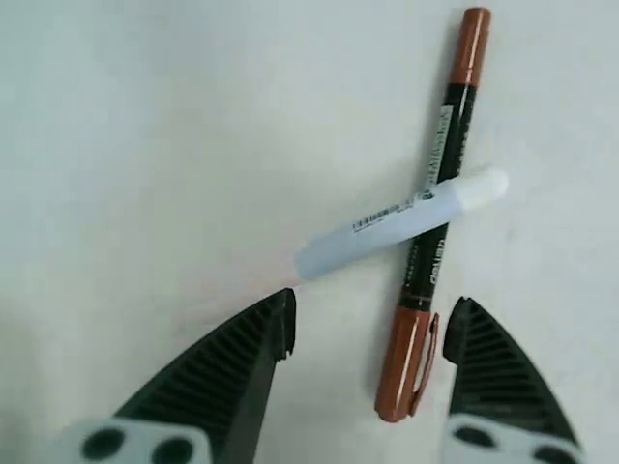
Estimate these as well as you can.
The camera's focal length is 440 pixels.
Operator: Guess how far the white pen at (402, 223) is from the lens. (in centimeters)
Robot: 16.7 cm, roughly.
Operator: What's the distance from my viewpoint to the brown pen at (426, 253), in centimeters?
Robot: About 16.5 cm from the camera.
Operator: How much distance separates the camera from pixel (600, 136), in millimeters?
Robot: Close to 157 mm.
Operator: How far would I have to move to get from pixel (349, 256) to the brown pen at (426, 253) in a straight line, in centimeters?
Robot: The distance is about 3.0 cm.
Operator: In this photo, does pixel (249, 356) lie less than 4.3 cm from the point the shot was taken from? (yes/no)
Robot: No
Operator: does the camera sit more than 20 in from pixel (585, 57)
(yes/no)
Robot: No
